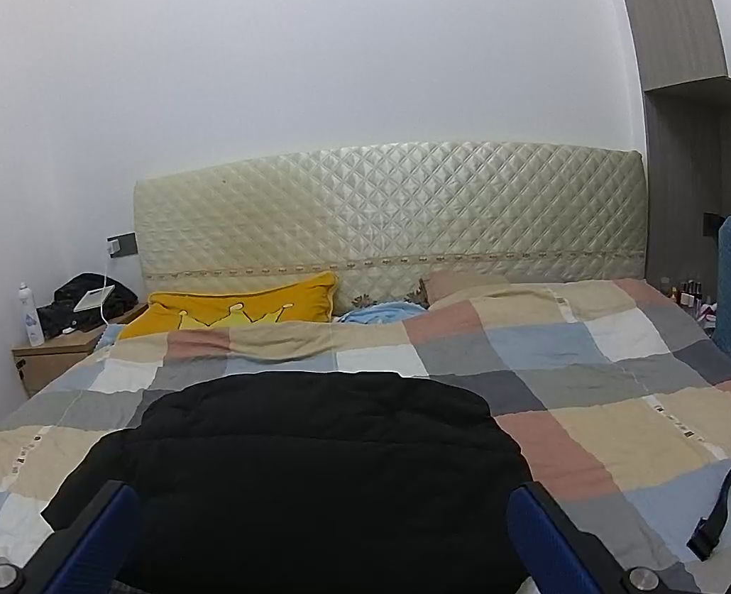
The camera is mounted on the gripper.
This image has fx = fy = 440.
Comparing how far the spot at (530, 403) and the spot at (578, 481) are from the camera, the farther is the spot at (530, 403).
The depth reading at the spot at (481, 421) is 20.9 inches.
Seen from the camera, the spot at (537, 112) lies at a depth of 50.4 inches.
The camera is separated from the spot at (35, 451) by 24.2 inches.
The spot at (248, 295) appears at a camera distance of 50.6 inches.
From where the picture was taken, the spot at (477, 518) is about 14.5 inches away.
